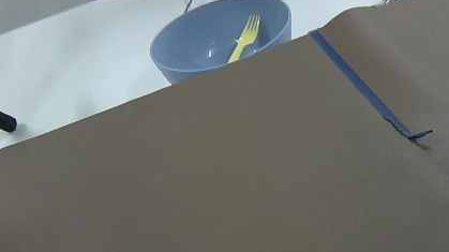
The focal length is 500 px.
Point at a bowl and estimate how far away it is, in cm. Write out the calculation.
Position in the image: (196, 43)
Endpoints: (153, 59), (287, 6)
Span in pixels = √((287 - 153)² + (59 - 6)²) = 144 px
Actual span ≈ 19.4 cm
Depth = focal length · actual span / span in pixels = 500 · 19.4 / 144 = 67.4 cm
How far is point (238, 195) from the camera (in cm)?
42.8
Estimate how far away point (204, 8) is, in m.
0.733
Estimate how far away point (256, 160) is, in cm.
45.5
